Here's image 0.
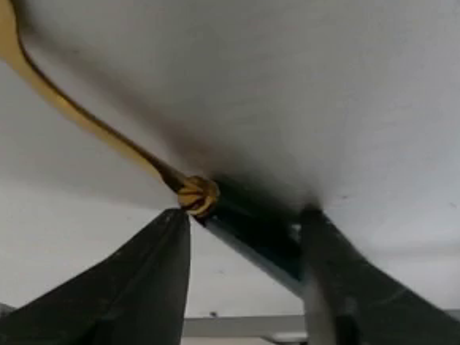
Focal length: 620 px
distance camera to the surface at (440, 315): 82 millimeters
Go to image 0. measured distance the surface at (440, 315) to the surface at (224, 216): 64 millimeters
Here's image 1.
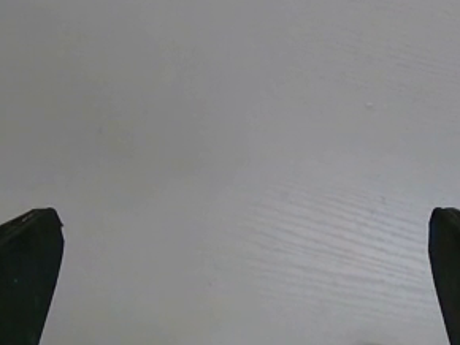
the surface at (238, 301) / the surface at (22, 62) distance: 171 millimeters
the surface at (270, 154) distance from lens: 344 millimeters
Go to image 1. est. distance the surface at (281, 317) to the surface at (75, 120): 150 millimeters
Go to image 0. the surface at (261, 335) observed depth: 275 millimeters
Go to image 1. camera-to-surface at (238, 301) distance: 324 millimeters
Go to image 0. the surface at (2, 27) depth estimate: 94 millimeters
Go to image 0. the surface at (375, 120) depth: 105 millimeters
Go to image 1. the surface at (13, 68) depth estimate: 335 millimeters
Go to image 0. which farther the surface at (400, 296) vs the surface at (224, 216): the surface at (224, 216)
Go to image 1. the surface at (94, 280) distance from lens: 317 millimeters
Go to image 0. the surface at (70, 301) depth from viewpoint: 91 millimeters
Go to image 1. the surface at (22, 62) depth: 336 millimeters
